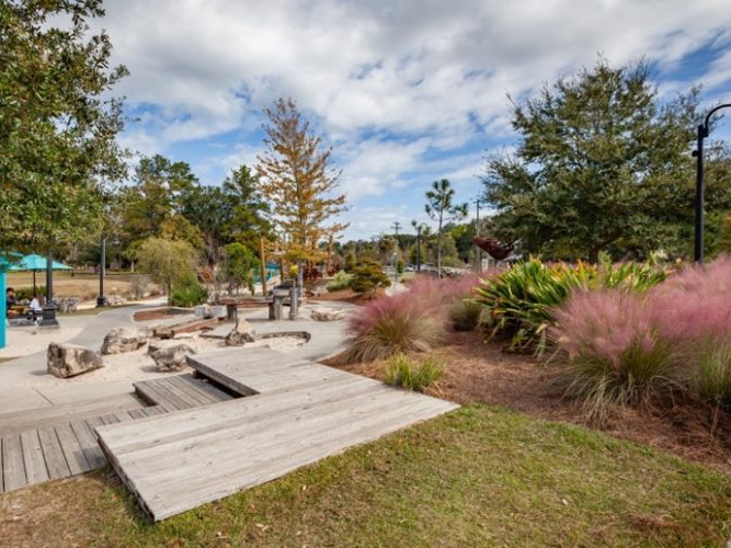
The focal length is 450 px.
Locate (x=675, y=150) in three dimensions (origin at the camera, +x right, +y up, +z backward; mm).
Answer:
(8361, 3376, -13546)

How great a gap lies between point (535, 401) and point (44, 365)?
7616 mm

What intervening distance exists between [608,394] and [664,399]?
1.36 ft

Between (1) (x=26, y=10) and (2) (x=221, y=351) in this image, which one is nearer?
(1) (x=26, y=10)

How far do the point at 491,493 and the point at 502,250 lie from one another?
1818 centimetres

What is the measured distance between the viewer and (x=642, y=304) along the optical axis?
441 cm

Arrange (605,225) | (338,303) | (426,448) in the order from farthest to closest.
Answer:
(338,303) → (605,225) → (426,448)

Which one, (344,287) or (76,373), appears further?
(344,287)

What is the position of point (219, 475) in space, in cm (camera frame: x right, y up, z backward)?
(-87, -120, -257)

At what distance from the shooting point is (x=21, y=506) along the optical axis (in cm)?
241

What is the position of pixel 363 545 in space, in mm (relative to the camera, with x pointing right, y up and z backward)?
(-20, -1283, -2138)

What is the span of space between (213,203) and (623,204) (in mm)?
30944

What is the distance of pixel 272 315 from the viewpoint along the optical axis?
1257 cm

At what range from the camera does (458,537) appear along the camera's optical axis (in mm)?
2221

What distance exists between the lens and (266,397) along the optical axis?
13.2ft

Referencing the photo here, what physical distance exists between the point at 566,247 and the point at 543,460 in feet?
40.8

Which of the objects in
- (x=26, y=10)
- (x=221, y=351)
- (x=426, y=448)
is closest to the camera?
(x=426, y=448)

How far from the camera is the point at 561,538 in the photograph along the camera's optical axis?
7.47ft

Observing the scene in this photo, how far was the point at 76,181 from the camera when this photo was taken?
13.0 ft

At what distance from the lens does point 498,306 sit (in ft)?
20.3

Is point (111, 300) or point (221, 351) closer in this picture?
point (221, 351)

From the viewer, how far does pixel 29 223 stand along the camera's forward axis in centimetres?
314

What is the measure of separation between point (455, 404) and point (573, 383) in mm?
945
